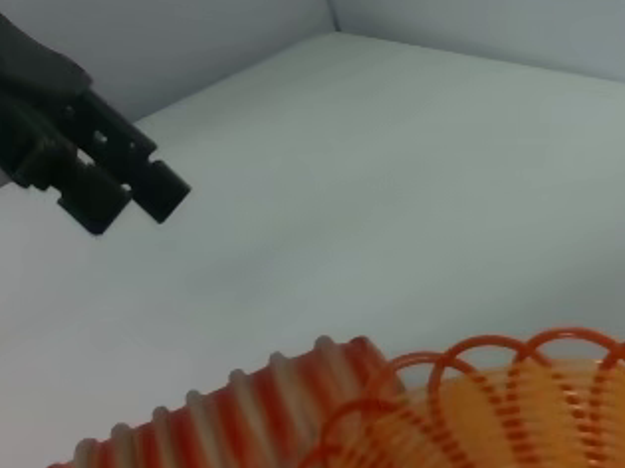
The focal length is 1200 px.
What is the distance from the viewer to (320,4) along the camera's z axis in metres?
1.080

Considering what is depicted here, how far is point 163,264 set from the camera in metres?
0.732

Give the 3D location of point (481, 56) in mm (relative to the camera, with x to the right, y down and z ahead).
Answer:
(126, -132, 883)

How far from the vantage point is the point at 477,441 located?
431 mm

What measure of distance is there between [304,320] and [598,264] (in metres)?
0.149

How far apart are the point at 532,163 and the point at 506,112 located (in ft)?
0.295

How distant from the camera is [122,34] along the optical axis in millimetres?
1005

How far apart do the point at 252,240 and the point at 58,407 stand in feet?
0.518

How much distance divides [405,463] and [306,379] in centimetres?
5.5

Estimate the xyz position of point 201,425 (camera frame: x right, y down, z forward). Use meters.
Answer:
(-0.041, 0.071, 0.456)

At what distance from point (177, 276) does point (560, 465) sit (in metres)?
0.336

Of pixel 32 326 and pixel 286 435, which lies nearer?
pixel 286 435

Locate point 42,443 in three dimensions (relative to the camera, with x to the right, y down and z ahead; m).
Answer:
(-0.128, 0.099, 0.594)

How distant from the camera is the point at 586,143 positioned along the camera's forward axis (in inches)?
27.00

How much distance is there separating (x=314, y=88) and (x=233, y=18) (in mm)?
148

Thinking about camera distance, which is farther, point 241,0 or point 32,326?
point 241,0

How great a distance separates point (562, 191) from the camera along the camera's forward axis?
64.3cm

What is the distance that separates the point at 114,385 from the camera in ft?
2.031

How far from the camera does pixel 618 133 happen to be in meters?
0.682

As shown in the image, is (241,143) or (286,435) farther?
(241,143)

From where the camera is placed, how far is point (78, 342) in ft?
2.218

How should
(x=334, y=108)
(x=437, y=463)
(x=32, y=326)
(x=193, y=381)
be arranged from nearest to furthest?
1. (x=437, y=463)
2. (x=193, y=381)
3. (x=32, y=326)
4. (x=334, y=108)

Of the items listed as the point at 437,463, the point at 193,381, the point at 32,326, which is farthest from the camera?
the point at 32,326
